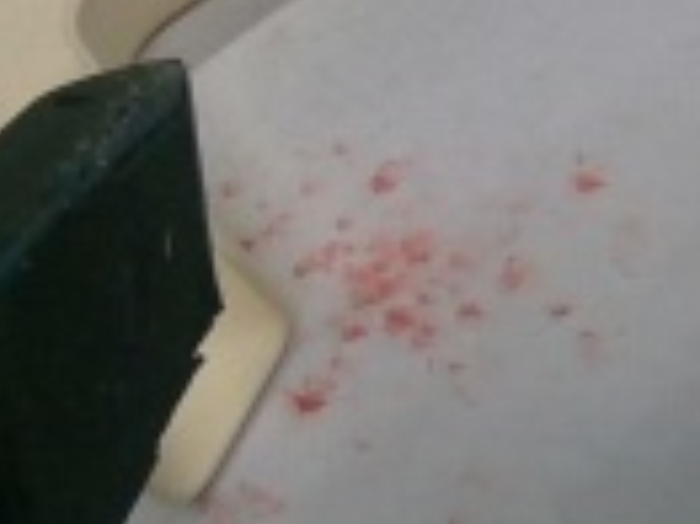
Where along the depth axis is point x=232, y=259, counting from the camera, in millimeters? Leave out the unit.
185

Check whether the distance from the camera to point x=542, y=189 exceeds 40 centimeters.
no

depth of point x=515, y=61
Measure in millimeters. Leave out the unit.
185

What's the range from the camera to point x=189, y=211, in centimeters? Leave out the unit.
11.0

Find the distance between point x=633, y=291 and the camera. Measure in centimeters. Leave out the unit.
15.8

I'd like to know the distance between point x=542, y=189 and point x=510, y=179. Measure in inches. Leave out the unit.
0.2

